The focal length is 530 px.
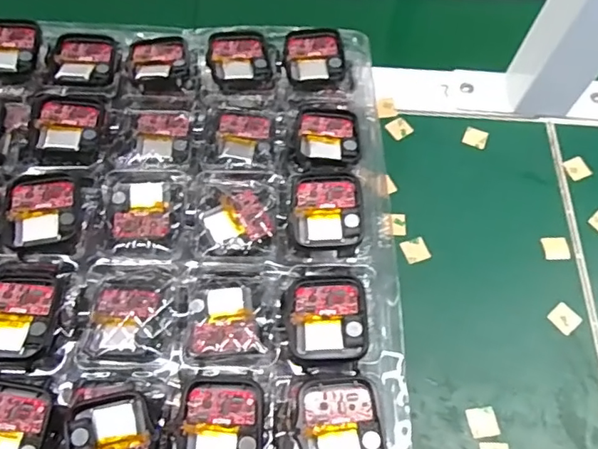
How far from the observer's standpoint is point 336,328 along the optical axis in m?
0.251

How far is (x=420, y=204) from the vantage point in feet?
1.161

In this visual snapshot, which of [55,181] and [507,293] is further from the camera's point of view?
[507,293]

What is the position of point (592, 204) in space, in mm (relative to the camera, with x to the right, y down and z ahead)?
(198, -13, 363)

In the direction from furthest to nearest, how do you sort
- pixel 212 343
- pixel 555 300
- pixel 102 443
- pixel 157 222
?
pixel 555 300 > pixel 157 222 > pixel 212 343 > pixel 102 443

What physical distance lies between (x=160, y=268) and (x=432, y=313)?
6.48 inches

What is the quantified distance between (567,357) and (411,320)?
0.305 feet

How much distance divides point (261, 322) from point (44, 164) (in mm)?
149

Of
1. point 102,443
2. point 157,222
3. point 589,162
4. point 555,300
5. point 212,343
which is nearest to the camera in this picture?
point 102,443

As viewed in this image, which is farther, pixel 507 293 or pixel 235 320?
pixel 507 293

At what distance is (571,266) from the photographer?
0.341 metres

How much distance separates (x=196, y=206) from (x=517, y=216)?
21.3 centimetres

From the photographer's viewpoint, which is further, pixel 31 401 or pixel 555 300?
pixel 555 300

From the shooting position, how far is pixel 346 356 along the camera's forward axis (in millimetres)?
243

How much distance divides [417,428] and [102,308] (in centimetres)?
18.0

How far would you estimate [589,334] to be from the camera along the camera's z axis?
1.049 ft

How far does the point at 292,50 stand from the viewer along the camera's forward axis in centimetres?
33.3

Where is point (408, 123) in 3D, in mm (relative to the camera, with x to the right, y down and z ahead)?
(78, -73, 385)

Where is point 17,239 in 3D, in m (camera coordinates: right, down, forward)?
(-0.142, 0.007, 0.261)

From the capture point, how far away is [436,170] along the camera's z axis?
0.367 m

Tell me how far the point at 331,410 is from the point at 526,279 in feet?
0.569

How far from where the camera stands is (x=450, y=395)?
29.8 cm

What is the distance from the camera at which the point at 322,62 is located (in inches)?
13.11
